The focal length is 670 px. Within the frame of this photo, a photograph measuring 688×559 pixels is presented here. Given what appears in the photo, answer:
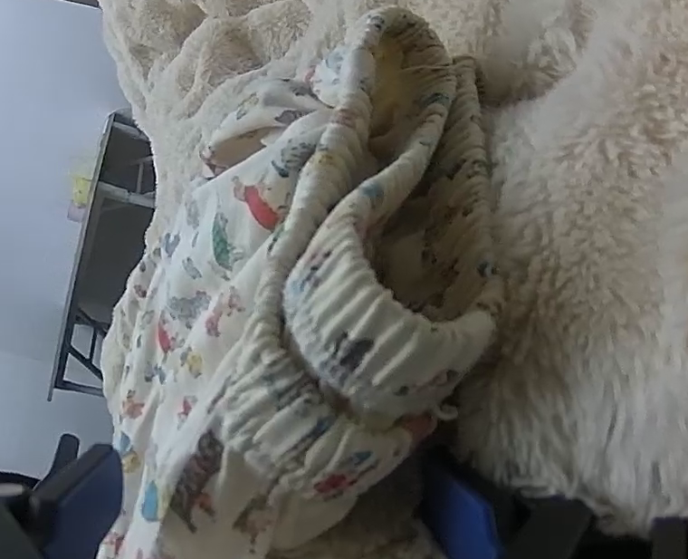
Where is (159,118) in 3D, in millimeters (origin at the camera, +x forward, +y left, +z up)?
(609, 172, 155)

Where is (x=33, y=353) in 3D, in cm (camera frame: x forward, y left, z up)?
(270.3, 135.0, -32.0)

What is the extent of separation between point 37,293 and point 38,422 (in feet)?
1.769

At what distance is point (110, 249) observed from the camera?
2.140 m

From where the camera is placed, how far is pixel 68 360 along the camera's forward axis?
2.397m

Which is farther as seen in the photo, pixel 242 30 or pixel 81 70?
pixel 81 70

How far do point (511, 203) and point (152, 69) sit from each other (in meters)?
0.569

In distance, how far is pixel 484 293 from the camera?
135 mm

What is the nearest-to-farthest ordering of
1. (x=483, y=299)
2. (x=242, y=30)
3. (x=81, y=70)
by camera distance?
(x=483, y=299) < (x=242, y=30) < (x=81, y=70)

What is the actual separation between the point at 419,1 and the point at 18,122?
7.018 feet

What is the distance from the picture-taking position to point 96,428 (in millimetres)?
2557

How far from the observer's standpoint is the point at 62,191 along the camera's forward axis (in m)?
2.213

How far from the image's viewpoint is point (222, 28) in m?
0.497

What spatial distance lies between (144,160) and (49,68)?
0.436m

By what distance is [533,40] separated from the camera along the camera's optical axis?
0.164 meters

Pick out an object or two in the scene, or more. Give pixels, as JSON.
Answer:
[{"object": "elastic waistband", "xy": [365, 338]}]

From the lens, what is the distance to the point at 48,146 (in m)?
2.083
